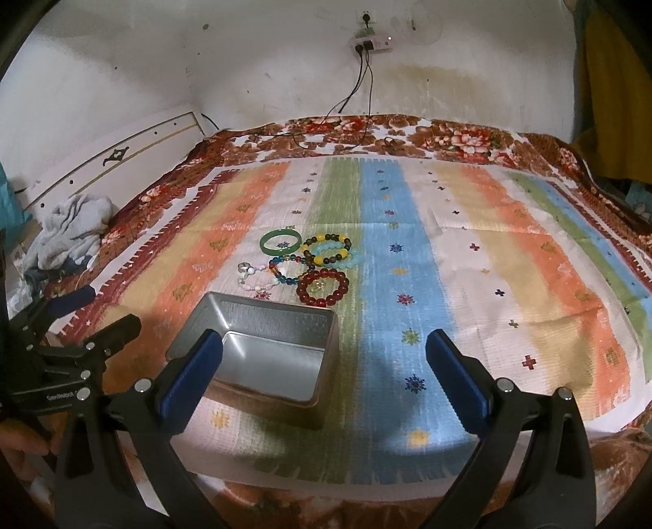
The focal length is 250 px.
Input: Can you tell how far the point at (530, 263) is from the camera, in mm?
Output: 327 mm
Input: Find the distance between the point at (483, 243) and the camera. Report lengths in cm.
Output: 38.2 cm
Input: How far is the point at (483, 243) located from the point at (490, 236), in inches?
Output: 1.3 in
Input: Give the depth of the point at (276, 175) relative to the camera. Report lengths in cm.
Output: 68.8 cm
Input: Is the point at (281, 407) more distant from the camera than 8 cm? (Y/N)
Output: Y
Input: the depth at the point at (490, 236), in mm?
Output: 396 mm
